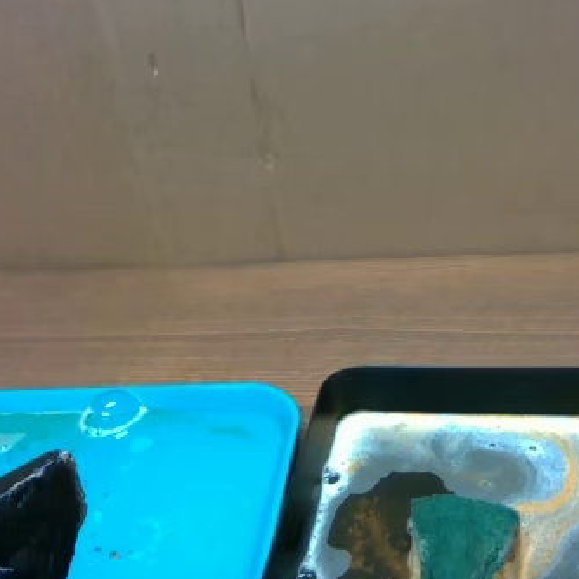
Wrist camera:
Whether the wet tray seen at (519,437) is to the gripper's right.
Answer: Yes.
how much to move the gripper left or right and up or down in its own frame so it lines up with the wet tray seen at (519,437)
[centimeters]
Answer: You'd move 10.5 cm right and 16.4 cm down.
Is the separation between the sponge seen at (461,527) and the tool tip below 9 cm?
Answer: No.
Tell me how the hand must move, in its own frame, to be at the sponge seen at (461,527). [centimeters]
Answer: Shift 5.4 cm right, 14.6 cm down and 12.0 cm forward.
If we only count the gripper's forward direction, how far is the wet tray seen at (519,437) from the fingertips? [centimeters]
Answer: 20.4 cm in the pointing direction.
